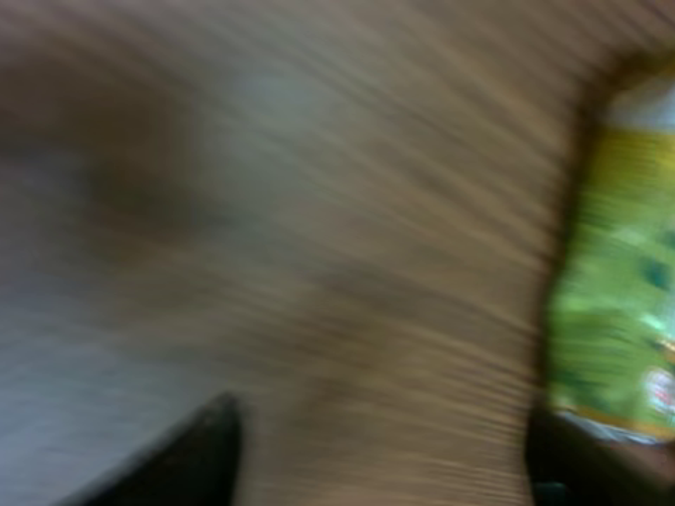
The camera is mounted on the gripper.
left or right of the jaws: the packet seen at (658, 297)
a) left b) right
b
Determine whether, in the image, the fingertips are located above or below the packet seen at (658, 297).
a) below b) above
a
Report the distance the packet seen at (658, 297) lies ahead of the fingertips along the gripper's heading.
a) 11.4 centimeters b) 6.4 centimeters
b
